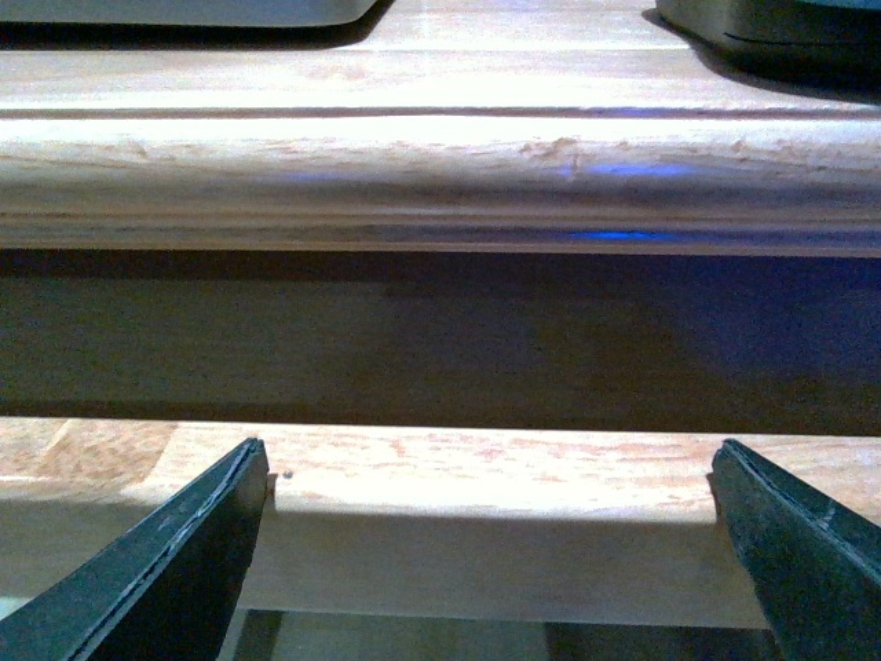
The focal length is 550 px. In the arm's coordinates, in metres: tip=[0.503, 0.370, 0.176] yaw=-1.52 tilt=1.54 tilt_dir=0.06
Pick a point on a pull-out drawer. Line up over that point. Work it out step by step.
Pull-out drawer: at (482, 510)
Spot straight below the gripper: (484, 488)
Gap right in the image ~ 0.000 m
Gap up in the image ~ -0.004 m
Image right, in the arm's axes = (cos(yaw), sin(yaw)) = (cos(-1.52), sin(-1.52)) = (0.051, -0.999)
Image up, in the arm's axes = (-sin(yaw), cos(yaw)) = (0.999, 0.051)
Move = gap right * image right + gap up * image up = 0.000 * (0.051, -0.999) + (-0.004) * (0.999, 0.051) = (-0.004, 0.000) m
Target = tip + move = (0.503, 0.370) + (-0.004, 0.000) = (0.499, 0.370) m
Length of the move = sqrt((-0.004)**2 + 0.000**2) = 0.004 m
Lined up before moving (within 0.02 m)? 0.004 < 0.02, so yes
